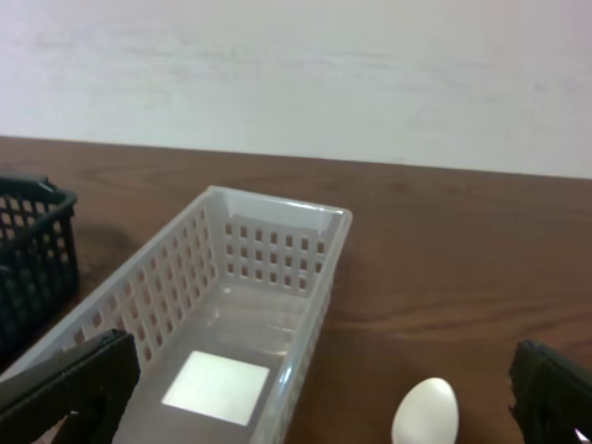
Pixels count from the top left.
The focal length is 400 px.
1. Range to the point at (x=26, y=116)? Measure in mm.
629 millimeters.
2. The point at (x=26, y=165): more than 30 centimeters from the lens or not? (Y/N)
Y.
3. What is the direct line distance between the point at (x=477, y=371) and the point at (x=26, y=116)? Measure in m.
0.697 meters.
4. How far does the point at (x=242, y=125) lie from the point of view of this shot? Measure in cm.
59.6 centimeters.
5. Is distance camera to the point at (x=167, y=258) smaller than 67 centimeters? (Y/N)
Y.
